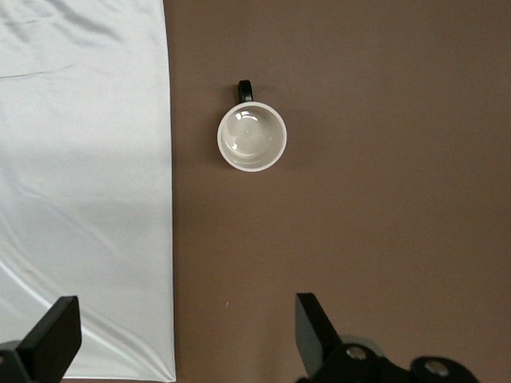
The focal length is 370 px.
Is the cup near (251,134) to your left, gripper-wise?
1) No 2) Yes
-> 1
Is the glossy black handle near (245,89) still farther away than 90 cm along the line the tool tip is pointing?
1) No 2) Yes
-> 1
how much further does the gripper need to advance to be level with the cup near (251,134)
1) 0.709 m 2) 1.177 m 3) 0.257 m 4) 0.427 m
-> 4
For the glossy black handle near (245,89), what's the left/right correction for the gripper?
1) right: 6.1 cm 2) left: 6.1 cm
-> 1
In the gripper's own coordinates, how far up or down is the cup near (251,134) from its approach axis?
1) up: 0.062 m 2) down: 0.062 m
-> 1
